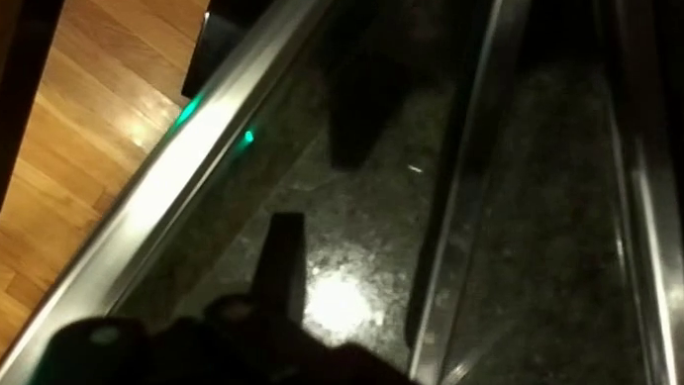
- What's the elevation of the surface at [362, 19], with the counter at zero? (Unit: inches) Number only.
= 0.0
